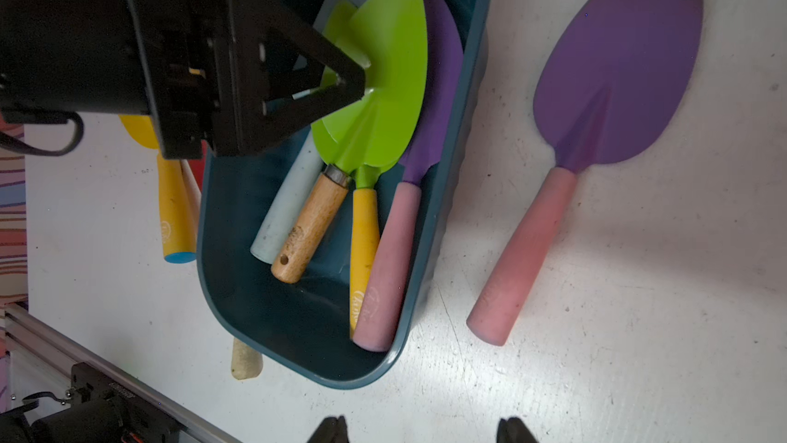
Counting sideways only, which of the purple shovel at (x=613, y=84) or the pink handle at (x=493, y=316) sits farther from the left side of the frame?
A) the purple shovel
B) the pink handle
A) the purple shovel
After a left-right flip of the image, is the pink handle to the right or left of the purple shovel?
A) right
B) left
A) right
